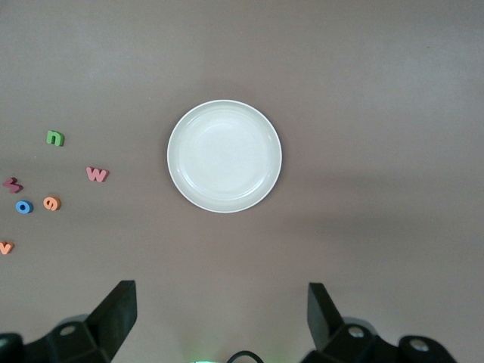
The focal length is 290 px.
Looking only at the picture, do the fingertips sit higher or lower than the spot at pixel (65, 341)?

higher

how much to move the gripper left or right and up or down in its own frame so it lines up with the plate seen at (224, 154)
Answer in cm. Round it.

left: 2 centimeters and up: 7 centimeters

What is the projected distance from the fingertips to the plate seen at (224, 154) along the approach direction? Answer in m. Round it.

roughly 0.37 meters

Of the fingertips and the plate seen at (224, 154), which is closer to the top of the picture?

the plate seen at (224, 154)

